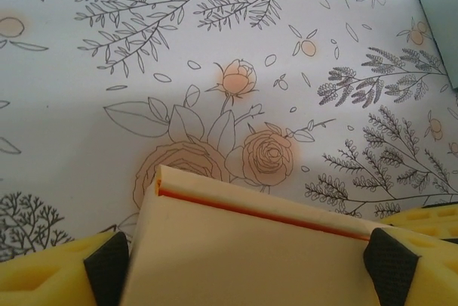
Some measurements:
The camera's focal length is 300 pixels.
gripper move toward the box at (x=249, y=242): 0.0 centimetres to the left / 0.8 centimetres up / 0.7 centimetres back
